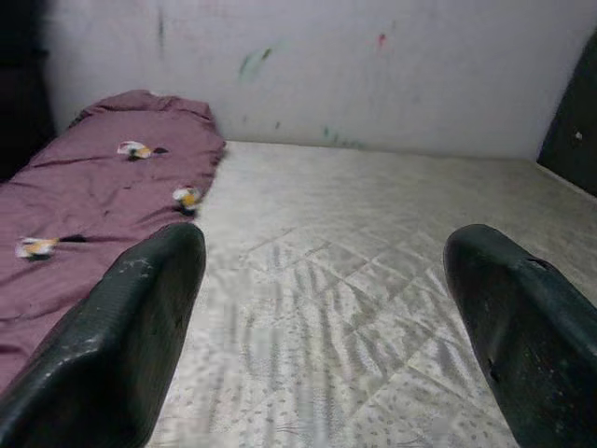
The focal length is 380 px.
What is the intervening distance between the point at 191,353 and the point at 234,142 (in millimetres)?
945

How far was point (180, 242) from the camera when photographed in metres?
0.089

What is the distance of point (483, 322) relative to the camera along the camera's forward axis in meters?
0.083

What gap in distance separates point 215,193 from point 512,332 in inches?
38.46

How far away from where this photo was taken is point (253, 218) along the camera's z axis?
2.994ft

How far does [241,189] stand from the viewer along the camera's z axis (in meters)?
1.044

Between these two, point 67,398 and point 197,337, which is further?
point 197,337

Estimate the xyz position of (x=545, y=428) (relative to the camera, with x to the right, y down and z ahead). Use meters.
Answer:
(0.042, 0.035, 0.065)

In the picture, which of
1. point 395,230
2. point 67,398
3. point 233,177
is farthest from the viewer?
point 233,177

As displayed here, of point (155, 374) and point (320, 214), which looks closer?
point (155, 374)

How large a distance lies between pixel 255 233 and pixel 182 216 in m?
0.171

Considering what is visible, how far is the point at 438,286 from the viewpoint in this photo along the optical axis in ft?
2.460

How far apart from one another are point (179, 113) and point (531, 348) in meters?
1.326

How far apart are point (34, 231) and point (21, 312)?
0.258 m

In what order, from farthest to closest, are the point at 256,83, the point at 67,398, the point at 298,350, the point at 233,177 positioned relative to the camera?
the point at 256,83 → the point at 233,177 → the point at 298,350 → the point at 67,398

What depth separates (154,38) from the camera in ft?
4.045

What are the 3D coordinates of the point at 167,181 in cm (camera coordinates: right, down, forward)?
(-33.3, -10.6, 95.8)

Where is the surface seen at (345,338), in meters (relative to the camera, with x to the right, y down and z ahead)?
(0.073, 0.183, 0.611)

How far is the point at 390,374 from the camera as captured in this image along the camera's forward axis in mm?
556

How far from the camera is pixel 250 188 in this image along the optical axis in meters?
1.056

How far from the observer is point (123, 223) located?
801 mm

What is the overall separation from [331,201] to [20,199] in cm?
73.4
